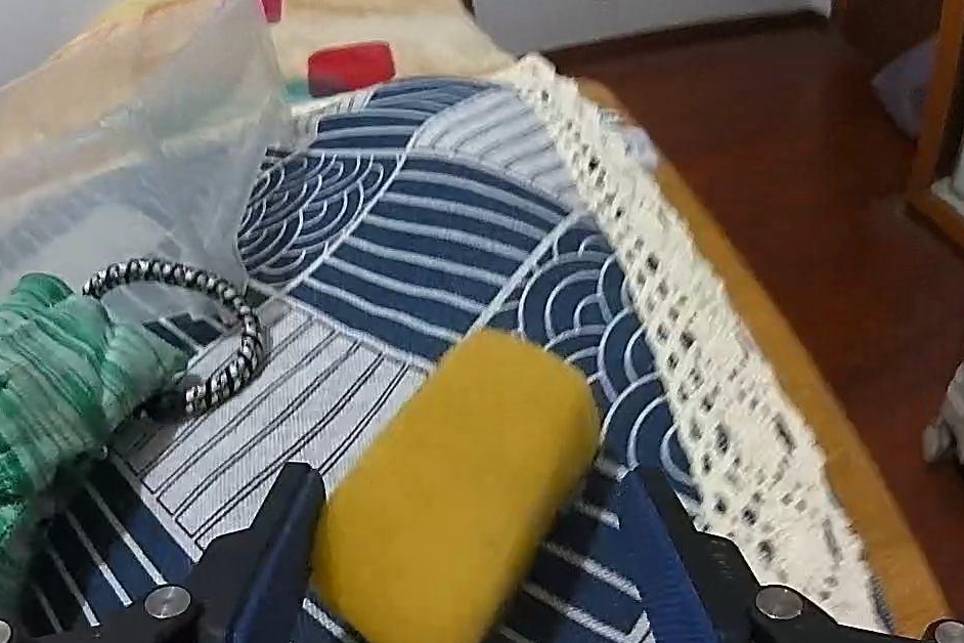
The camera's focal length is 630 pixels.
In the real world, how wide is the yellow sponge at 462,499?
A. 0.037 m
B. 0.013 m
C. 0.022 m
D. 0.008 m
A
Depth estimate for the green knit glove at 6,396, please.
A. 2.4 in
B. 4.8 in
B
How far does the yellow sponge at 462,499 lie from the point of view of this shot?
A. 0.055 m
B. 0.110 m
B
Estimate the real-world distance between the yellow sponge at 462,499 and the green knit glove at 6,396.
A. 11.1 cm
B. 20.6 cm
A
